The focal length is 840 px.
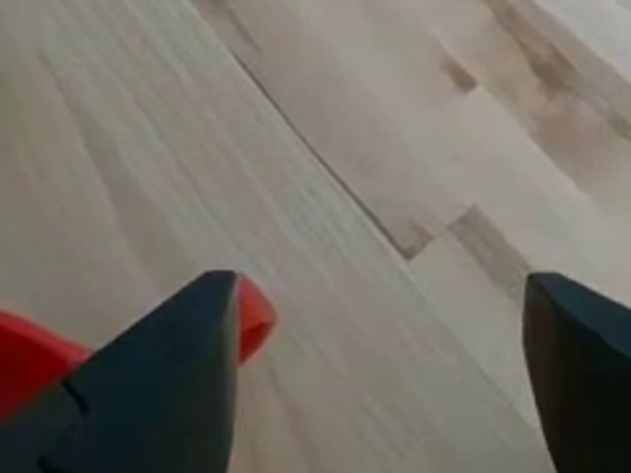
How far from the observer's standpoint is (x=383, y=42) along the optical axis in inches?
16.88

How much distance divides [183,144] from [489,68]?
21.4cm

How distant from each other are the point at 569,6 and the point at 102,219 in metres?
0.287

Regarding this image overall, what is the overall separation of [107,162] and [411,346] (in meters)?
0.109

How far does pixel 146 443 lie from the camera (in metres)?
0.066

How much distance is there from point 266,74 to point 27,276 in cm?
20.3

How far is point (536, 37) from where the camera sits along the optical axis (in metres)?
0.429

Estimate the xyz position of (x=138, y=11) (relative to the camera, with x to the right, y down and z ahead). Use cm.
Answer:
(-5.8, -7.4, 27.4)

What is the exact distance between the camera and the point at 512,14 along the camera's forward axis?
432mm

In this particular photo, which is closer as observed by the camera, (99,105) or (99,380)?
(99,380)

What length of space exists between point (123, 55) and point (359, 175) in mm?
168

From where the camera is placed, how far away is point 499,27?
430 millimetres

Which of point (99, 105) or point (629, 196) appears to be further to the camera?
point (629, 196)

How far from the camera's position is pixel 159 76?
0.270 metres

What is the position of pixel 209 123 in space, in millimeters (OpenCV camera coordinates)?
(-34, -36, 266)

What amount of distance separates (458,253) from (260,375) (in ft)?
0.588

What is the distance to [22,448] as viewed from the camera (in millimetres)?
64

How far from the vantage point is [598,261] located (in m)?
0.404

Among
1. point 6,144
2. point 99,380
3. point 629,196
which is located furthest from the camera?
point 629,196

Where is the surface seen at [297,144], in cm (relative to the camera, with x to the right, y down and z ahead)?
(-0.6, -2.9, 26.5)

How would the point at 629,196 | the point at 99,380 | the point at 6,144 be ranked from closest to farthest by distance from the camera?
the point at 99,380
the point at 6,144
the point at 629,196

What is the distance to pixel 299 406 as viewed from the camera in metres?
0.248
